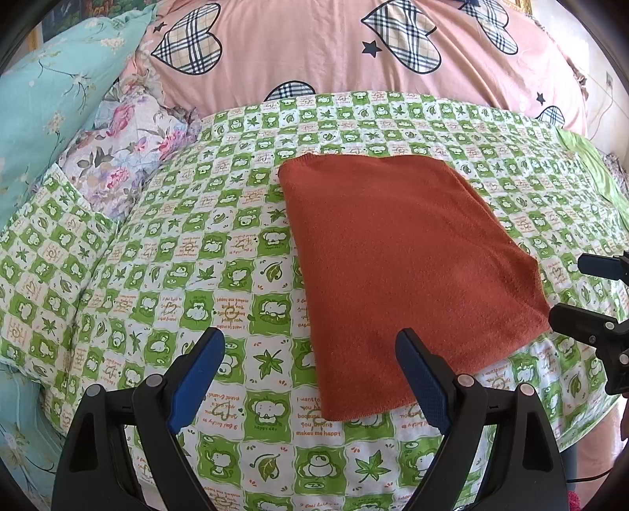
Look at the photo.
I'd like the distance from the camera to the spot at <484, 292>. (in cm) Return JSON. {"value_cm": 18.0}
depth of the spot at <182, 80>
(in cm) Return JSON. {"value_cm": 40.8}
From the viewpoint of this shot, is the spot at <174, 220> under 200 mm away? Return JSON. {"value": false}
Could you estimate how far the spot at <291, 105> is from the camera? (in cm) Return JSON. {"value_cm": 46.3}
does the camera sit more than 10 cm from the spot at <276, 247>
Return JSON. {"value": true}
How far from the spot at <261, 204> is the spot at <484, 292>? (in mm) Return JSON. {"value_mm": 300}
